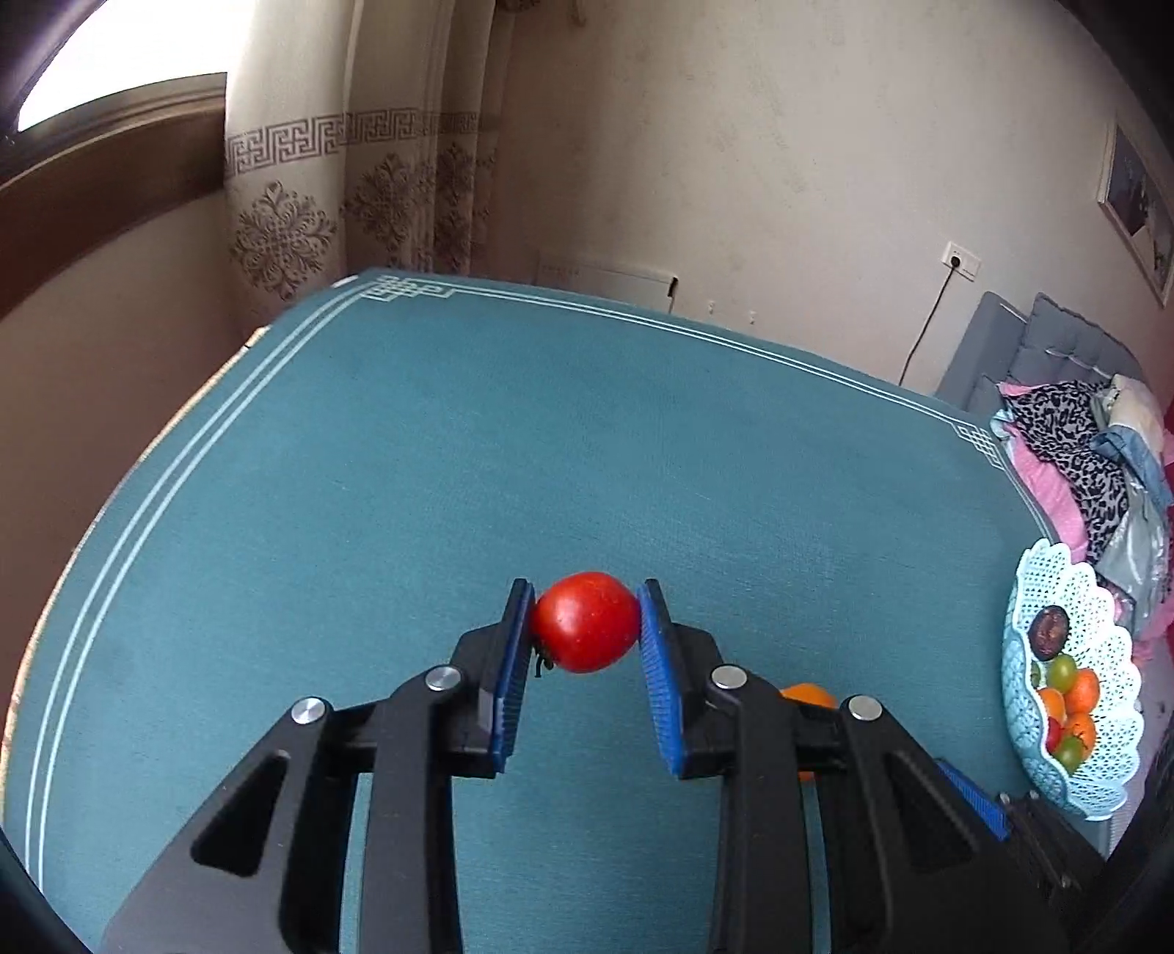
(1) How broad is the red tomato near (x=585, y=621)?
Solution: About 27 mm, judging by the image.
